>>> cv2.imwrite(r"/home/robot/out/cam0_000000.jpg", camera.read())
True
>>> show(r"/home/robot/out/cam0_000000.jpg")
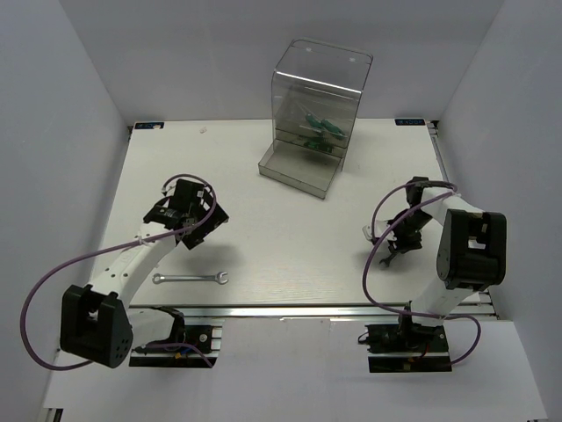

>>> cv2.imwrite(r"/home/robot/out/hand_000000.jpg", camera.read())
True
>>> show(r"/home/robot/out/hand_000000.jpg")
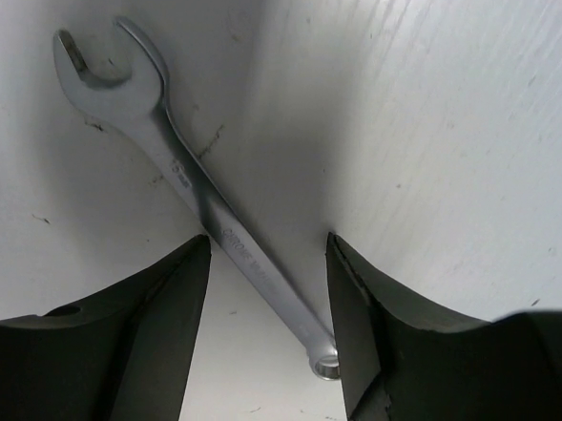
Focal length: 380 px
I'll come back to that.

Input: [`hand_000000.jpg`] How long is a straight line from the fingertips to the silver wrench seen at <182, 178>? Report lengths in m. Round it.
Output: It measures 0.04m.
